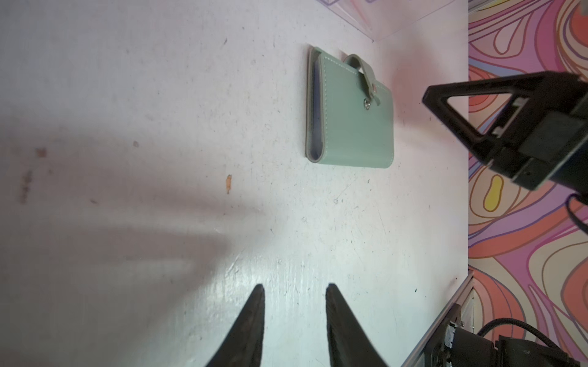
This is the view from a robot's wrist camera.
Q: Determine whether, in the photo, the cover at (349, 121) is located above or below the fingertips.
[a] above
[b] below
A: a
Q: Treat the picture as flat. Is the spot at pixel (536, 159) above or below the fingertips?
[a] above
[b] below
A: a
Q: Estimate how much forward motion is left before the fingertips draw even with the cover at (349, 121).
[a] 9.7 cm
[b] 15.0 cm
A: a
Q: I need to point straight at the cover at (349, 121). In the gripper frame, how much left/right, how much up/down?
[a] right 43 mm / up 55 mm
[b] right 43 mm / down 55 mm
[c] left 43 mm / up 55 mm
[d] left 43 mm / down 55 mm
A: a
